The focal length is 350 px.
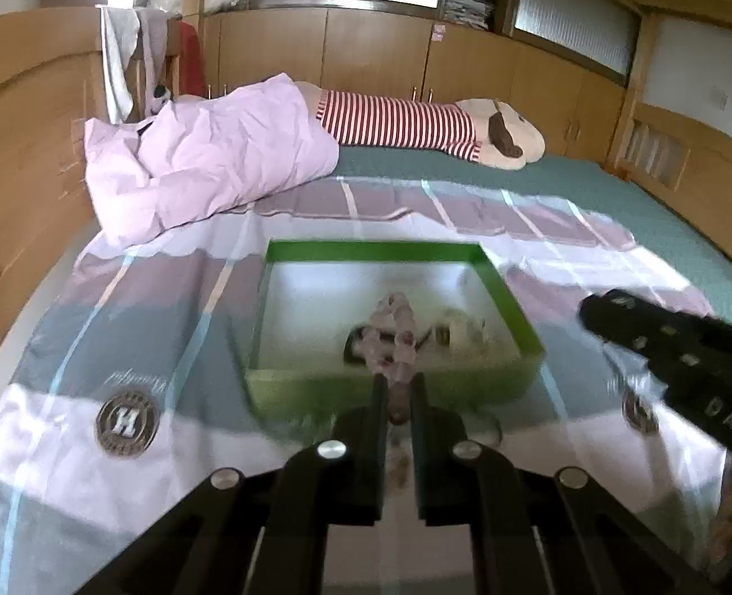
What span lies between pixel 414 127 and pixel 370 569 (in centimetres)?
108.3

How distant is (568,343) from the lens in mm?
402

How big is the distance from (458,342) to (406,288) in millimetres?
127

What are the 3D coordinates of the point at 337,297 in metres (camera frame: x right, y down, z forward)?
(-0.037, 0.000, 0.439)

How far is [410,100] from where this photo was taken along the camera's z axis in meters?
1.037

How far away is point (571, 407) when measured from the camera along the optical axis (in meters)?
0.325

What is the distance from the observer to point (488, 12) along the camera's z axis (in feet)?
3.568

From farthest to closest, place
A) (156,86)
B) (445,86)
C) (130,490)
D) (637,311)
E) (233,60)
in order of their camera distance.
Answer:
(445,86), (233,60), (156,86), (130,490), (637,311)

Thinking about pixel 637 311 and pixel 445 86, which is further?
pixel 445 86

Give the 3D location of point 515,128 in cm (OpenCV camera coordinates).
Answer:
(48.3, -56.2, 96.8)

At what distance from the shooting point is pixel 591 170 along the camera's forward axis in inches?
47.16

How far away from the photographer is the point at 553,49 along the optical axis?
1.035 meters

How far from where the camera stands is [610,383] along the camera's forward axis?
1.145ft

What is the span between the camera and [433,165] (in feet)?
3.004

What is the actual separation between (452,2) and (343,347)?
5.062 ft

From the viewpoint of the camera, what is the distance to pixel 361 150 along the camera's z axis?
963mm

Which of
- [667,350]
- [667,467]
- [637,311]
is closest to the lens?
[667,350]

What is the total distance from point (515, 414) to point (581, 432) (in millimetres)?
82

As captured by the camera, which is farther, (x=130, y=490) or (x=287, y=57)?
(x=287, y=57)

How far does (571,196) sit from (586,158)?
0.767m

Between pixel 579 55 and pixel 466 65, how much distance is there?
60.7 cm

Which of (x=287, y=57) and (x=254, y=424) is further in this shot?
(x=287, y=57)

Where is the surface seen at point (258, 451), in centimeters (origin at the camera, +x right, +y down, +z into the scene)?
(-9.7, 13.5, 27.3)
